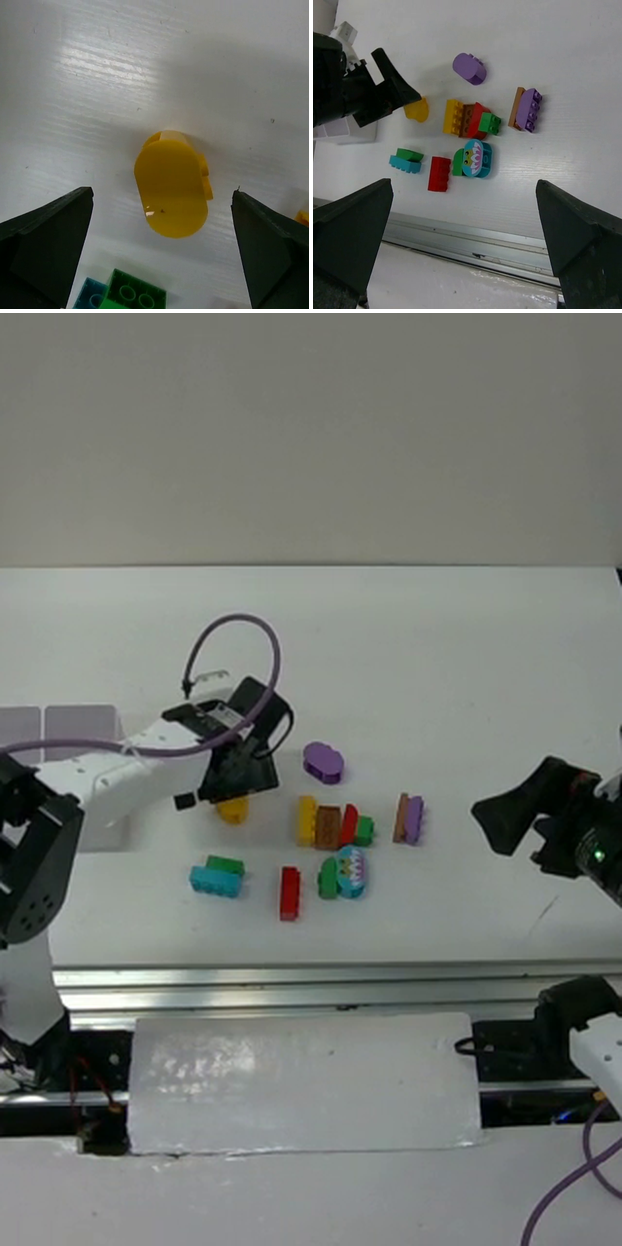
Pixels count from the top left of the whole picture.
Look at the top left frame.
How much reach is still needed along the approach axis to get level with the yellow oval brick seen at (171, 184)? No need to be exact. Approximately 1 centimetre
